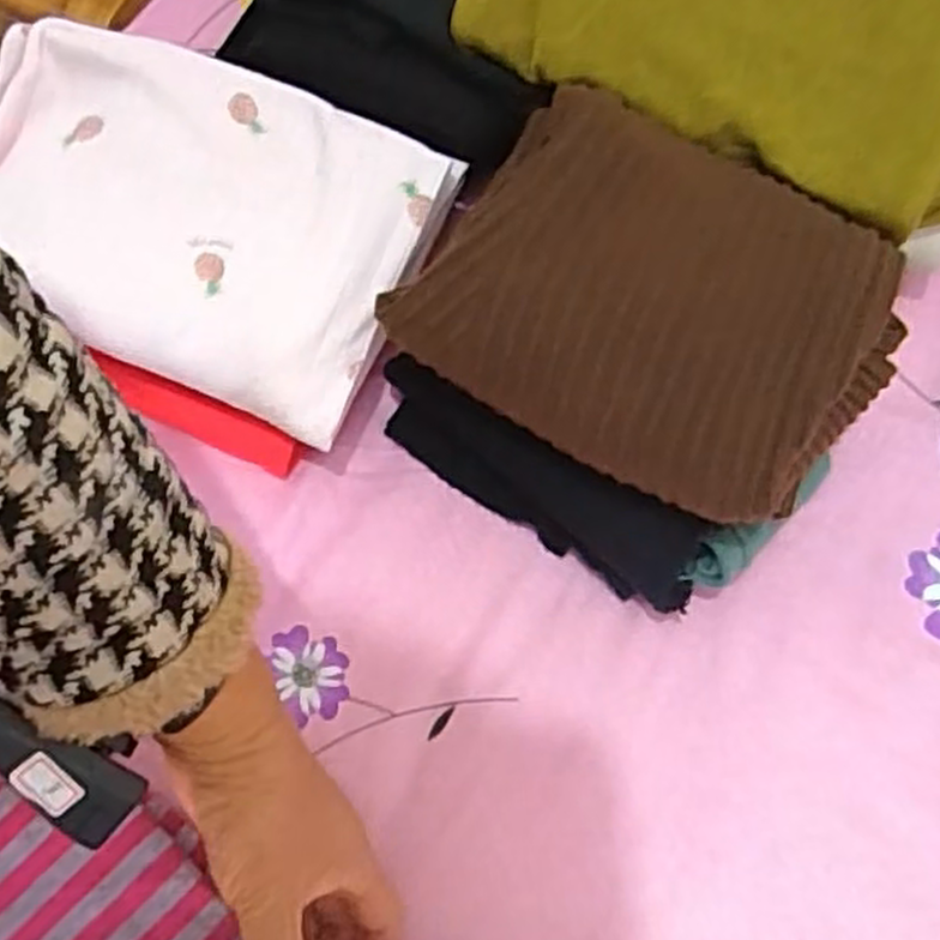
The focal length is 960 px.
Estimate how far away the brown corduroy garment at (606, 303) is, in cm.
45.2
